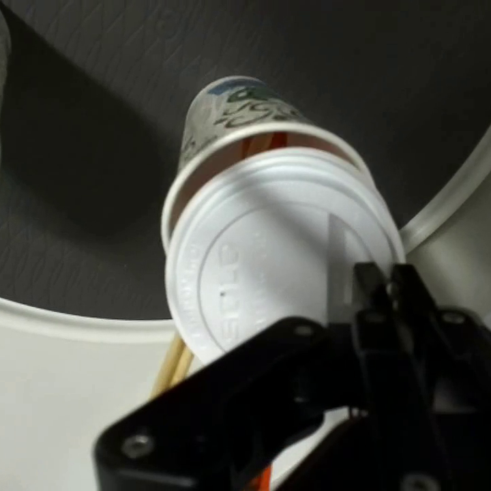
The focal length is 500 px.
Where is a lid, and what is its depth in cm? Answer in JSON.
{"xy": [286, 219], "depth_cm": 16.9}
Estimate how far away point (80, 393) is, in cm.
40.4
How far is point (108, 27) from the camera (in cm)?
24.6
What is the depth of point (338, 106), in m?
0.298
